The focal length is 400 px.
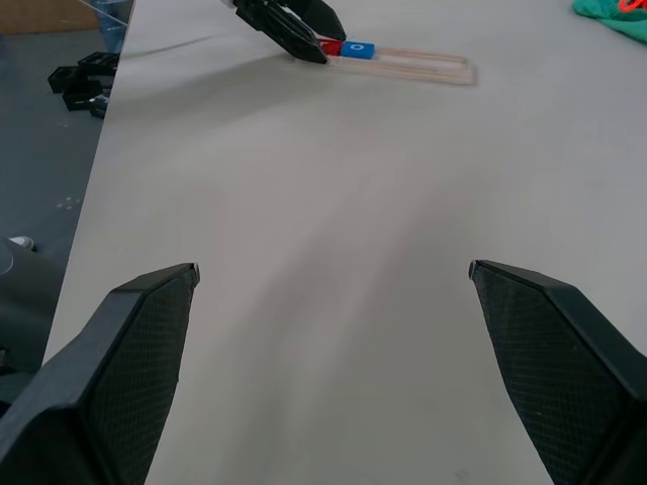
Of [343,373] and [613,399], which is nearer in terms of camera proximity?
[613,399]

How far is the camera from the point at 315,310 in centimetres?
17.1

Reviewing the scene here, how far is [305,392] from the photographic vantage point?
14.5 centimetres

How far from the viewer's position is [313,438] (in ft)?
0.43

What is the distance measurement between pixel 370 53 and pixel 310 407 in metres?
0.33

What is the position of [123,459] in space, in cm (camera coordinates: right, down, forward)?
(-3.0, 3.4, 6.2)

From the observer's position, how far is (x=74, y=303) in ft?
0.59

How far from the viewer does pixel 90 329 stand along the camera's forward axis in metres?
0.06

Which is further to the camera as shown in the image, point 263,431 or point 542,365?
point 263,431

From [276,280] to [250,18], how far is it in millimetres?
268

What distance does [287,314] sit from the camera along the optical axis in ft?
0.56

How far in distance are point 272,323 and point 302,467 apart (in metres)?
0.06

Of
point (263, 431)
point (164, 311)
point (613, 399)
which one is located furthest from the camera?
point (263, 431)

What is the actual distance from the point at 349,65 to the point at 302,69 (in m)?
0.04

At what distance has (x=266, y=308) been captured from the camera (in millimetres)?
172

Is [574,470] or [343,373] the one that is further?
[343,373]

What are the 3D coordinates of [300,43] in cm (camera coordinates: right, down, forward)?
(-1.6, -17.7, 35.4)

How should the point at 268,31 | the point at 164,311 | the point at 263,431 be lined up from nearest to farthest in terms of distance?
the point at 164,311, the point at 263,431, the point at 268,31

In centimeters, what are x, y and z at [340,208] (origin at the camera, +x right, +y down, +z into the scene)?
(1.2, -1.8, 21.9)

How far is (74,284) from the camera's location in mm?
190

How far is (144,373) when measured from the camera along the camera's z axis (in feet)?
0.23

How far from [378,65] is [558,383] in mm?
347

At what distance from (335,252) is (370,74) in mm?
218
